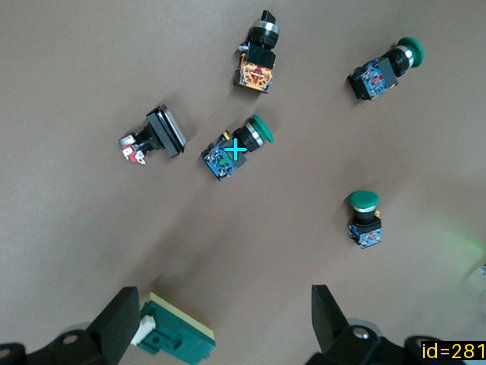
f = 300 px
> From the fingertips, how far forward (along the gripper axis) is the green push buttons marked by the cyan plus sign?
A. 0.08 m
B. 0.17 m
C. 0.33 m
B
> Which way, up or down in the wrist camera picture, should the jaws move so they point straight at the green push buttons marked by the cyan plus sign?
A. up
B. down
A
